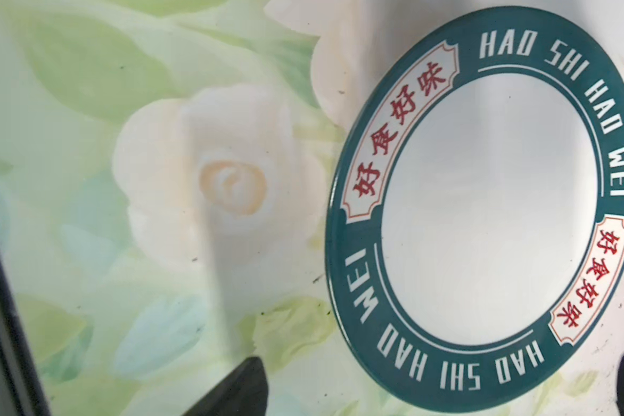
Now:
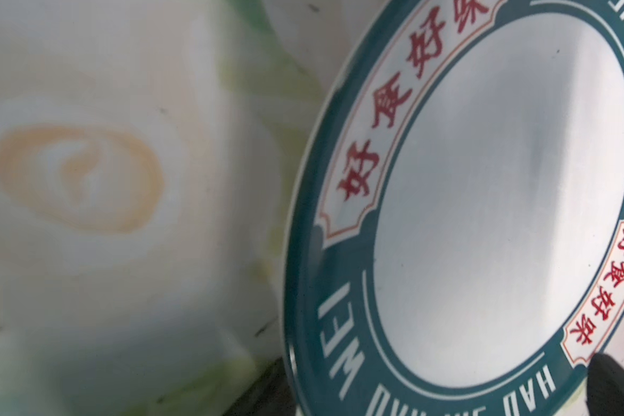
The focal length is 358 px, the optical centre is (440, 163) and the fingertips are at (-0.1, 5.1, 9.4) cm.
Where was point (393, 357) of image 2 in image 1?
[400, 307]
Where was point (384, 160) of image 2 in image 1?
[383, 173]
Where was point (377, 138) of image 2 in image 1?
[377, 160]
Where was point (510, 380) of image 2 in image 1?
[501, 347]
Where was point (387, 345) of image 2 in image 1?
[394, 298]
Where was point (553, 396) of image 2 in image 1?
[542, 366]
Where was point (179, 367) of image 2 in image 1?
[273, 295]
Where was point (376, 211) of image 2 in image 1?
[381, 205]
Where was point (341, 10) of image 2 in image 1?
[356, 92]
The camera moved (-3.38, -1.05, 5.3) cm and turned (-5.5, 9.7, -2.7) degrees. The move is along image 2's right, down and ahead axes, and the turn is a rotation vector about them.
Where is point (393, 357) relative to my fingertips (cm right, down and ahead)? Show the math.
In image 1: (400, 307)
Lens distortion: small
With the camera's turn undone = (400, 307) rotated by (5.5, -9.7, 2.7) degrees = (333, 269)
Parallax in y = 269 − 357 = -88 px
Pixels from centre = 269 − 163 = 106 px
Depth = (focal length × move down − pixels from centre × move ahead) / parallax = (358 × (-1.05) − 106 × 5.3) / (-88) = (-375.9 − 561.8) / (-88) = -937.7 / (-88) = 10.7 cm
Right of the camera ≈ -1.4 cm
Down from the camera ≈ 5.4 cm
Offset = (right, down, depth) − fingertips = (-1.4, 5.4, 10.7) − (-0.1, 5.1, 9.4) = (-1.3, 0.3, 1.3) cm
Would closing now pinch that exact spot? maybe
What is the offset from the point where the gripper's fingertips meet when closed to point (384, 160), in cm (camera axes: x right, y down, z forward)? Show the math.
In image 1: (383, 173)
Lens distortion: small
With the camera's turn undone = (383, 173) rotated by (5.5, -9.7, 2.7) degrees = (319, 134)
Parallax in x = 319 − 384 = -65 px
Pixels from centre = 319 − 440 = -121 px
Depth = (focal length × move right − pixels from centre × move ahead) / parallax = (358 × (-3.38) − (-121) × 5.3) / (-65) = (-1210.04 − (-641.3)) / (-65) = -568.74 / (-65) = 8.7 cm
Right of the camera = (x − centre x) × depth / focal length = (384 − 440) × 8.7 / 358 = -1.4 cm
Down from the camera = (y − centre y) × depth / focal length = (160 − 163) × 8.7 / 358 = -0.1 cm
Offset = (right, down, depth) − fingertips = (-1.4, -0.1, 8.7) − (-0.1, 5.1, 9.4) = (-1.3, -5.2, -0.7) cm
Would closing now pinch that exact spot? no
